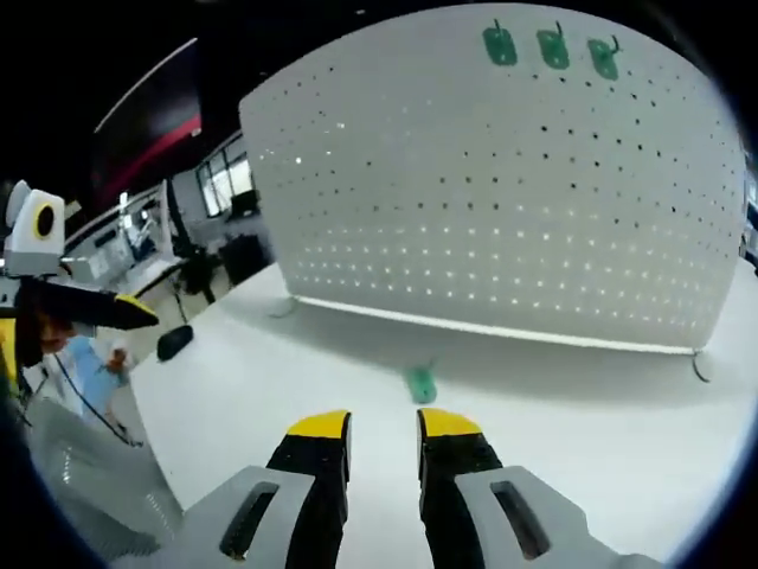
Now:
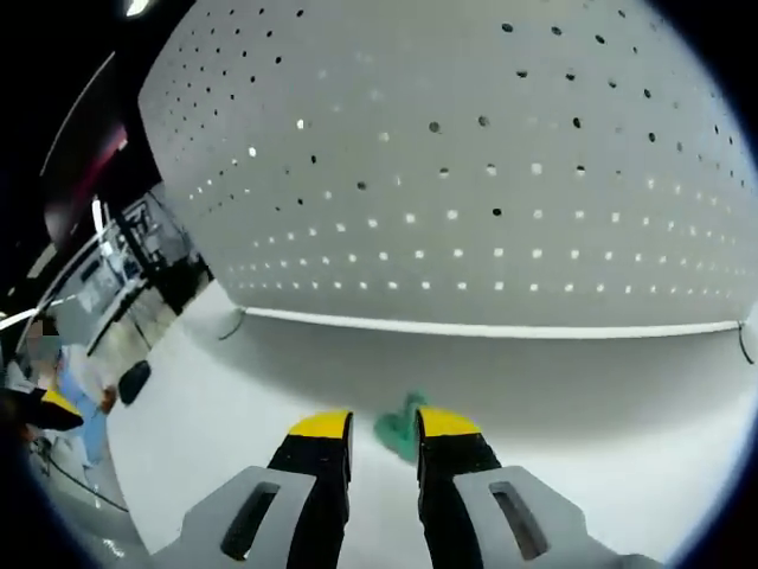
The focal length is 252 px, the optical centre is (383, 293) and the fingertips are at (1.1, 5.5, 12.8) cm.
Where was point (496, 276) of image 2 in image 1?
[501, 293]
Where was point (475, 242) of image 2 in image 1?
[489, 271]
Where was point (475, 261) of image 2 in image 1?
[488, 282]
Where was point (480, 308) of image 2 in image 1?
[487, 314]
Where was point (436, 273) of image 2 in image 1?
[460, 286]
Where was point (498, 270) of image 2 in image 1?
[502, 290]
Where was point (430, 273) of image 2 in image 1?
[457, 286]
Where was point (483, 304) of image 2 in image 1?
[490, 311]
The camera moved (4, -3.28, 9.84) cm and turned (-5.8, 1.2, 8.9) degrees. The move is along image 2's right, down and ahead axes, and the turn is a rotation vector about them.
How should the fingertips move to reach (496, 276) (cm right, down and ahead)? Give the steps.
In image 1: (501, 293)
Lens distortion: small
Corrected for the turn = (501, 293) rotated by (5.8, -1.2, -8.9) degrees = (492, 250)
Disparity in y = 250 - 276 = -26 px
Pixels from centre = 250 - 293 = -43 px
Depth = (focal length × move down - pixels from centre × move ahead) / disparity = (252 × (-3.28) - (-43) × 9.84) / (-26) = (-826.56 - (-423.12)) / (-26) = -403.44 / (-26) = 15.5 cm
Right of the camera ≈ 7.5 cm
Down from the camera ≈ -1.1 cm
From the fingertips = (right, down, depth) - fingertips = (7.5, -1.1, 15.5) - (1.1, 5.5, 12.8) = (6.4, -6.6, 2.7) cm
Would closing now pinch that exact spot? no
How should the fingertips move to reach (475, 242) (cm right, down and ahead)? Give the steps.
In image 1: (489, 271)
Lens distortion: too large to triangulate
Depth by eye ≈ 14.1 cm
Right of the camera ≈ 5.5 cm
Down from the camera ≈ -3.0 cm
From the fingertips = (right, down, depth) - fingertips = (5.5, -3.0, 14.1) - (1.1, 5.5, 12.8) = (4.4, -8.5, 1.3) cm
Would closing now pinch that exact spot? no
